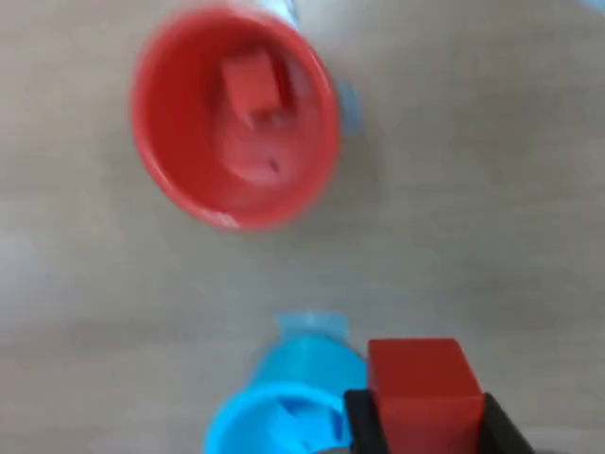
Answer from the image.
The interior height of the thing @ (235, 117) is 7.0 cm.
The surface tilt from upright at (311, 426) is 87°.
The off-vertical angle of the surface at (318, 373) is 9°.
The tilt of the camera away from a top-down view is 19°.
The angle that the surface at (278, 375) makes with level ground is 81°.
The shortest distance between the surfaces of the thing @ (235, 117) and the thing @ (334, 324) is 8.2 cm.
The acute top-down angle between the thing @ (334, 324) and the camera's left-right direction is 0°.
